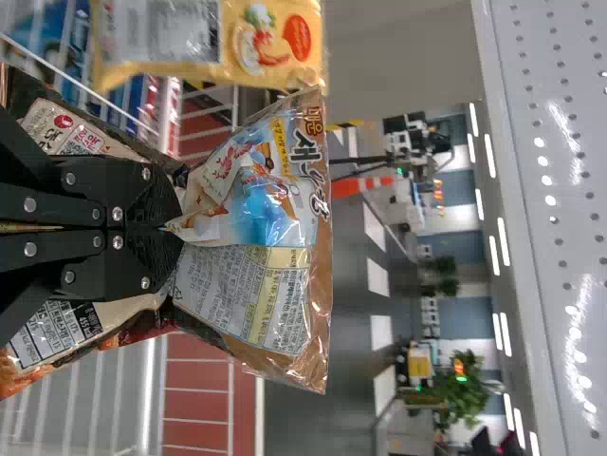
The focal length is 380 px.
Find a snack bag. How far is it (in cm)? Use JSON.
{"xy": [258, 43], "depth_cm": 36.9}
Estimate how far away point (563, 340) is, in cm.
25.7
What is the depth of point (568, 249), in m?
0.268
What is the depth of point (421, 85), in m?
2.049
